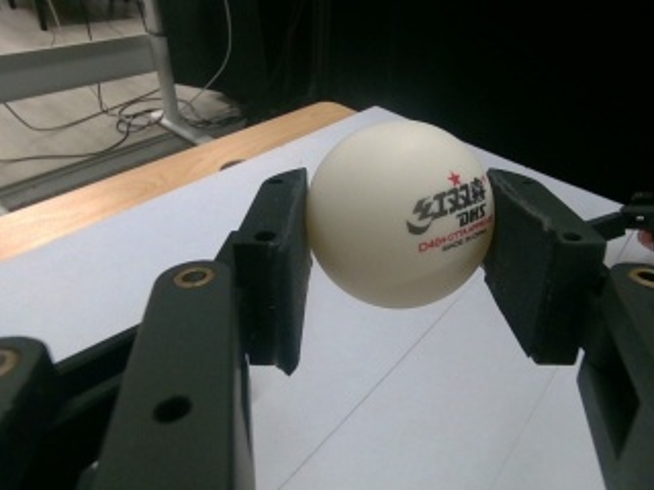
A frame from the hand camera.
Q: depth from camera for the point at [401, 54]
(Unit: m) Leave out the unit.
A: 1.45
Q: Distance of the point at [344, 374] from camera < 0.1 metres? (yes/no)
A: no
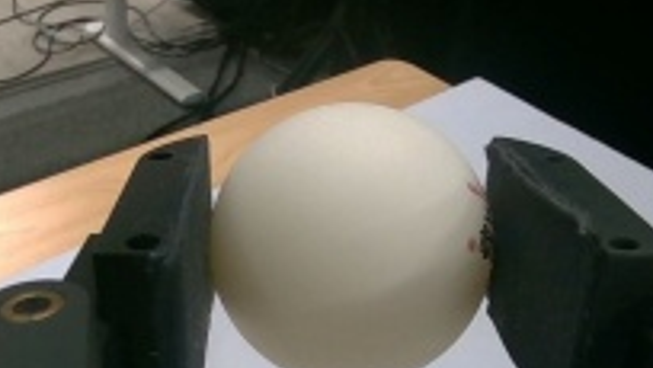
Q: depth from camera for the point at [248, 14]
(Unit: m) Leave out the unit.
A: 1.99
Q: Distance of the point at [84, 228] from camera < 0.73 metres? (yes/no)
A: yes
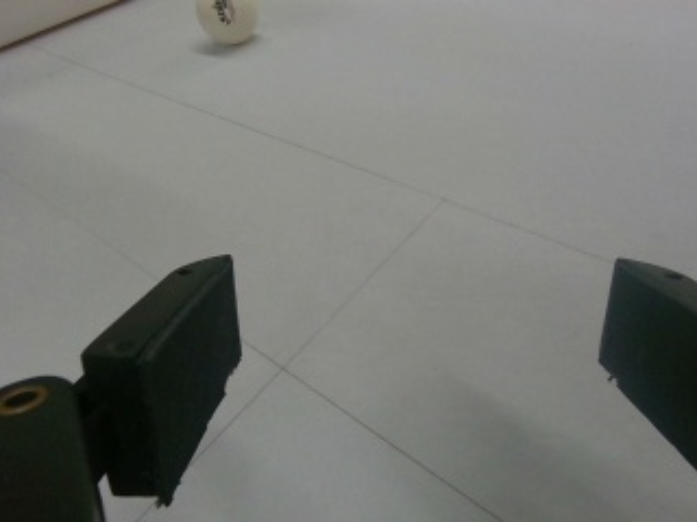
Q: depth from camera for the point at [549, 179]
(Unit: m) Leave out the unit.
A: 0.19
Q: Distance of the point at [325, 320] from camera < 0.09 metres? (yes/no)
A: no
